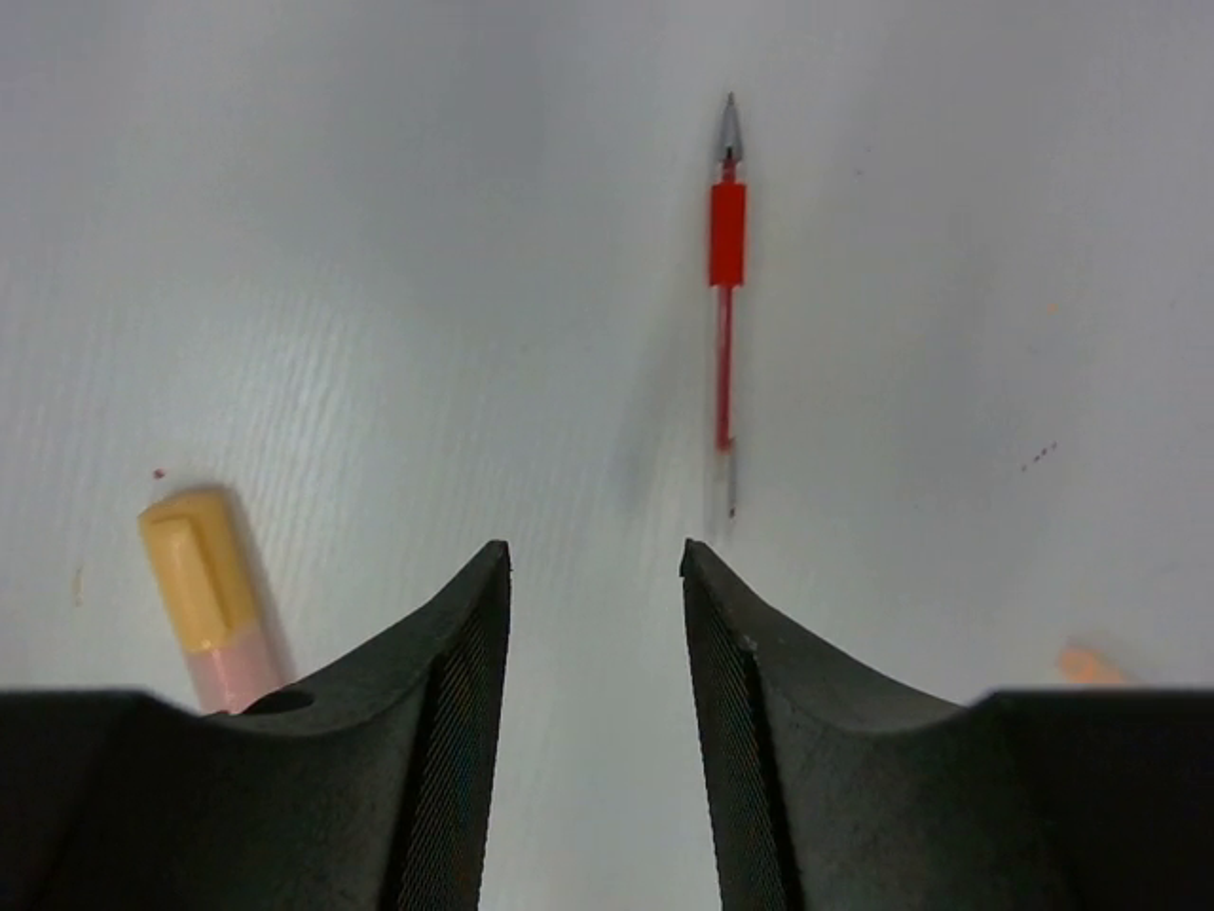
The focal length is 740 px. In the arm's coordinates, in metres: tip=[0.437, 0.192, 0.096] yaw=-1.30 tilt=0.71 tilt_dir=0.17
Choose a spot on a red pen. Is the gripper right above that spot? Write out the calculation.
Red pen: pixel (727, 200)
Where the gripper would land: (570, 480)
Gap right in the image: about 0.046 m
Gap up in the image: about 0.085 m
Image right, in the arm's axes = (cos(yaw), sin(yaw)) = (cos(-1.30), sin(-1.30)) = (0.267, -0.964)
Image up, in the arm's axes = (-sin(yaw), cos(yaw)) = (0.964, 0.267)
Move = gap right * image right + gap up * image up = 0.046 * (0.267, -0.964) + 0.085 * (0.964, 0.267) = (0.094, -0.022) m
New position = tip + move = (0.437, 0.192) + (0.094, -0.022) = (0.531, 0.170) m
Distance to move = sqrt(0.094^2 + (-0.022)^2) = 0.097 m
Lined up (within 0.02 m)? 0.097 >= 0.02, so no
